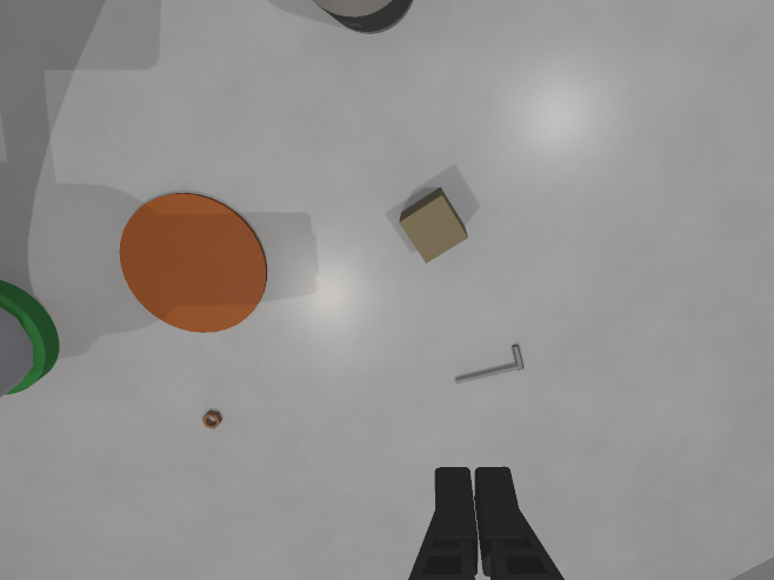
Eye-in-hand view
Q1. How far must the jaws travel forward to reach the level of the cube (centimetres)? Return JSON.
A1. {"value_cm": 24.0}

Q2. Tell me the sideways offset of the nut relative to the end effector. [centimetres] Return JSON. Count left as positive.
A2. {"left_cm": 19.0}

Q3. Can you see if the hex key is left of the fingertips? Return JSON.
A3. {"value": false}

